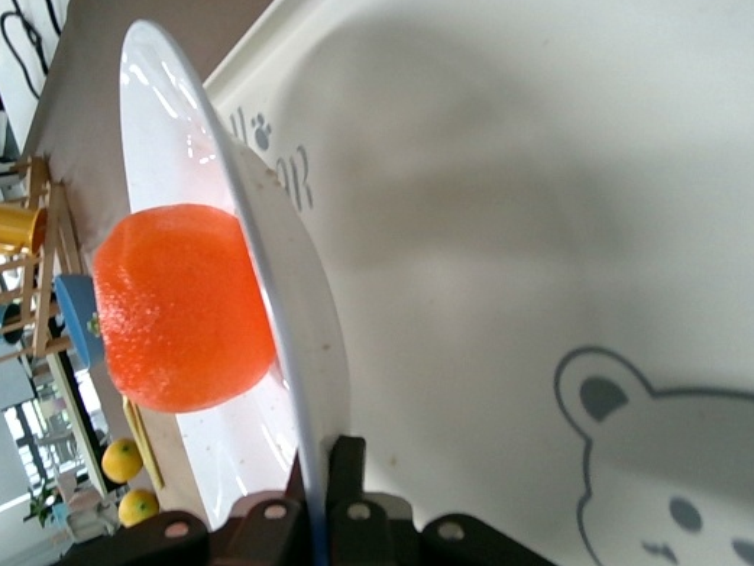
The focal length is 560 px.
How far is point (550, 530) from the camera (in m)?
0.20
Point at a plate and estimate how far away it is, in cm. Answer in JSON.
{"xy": [183, 157], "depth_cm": 23.1}
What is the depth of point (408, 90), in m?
0.20
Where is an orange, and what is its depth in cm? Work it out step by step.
Location: (185, 330)
Edge pixels: (154, 209), (203, 407)
Size in pixels = √((203 − 154)² + (407 − 209)²) = 204 px
Actual size ≈ 6.7 cm
Depth = focal length × actual size / size in pixels = 560 × 6.7 / 204 = 18.4 cm
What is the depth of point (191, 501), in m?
0.72
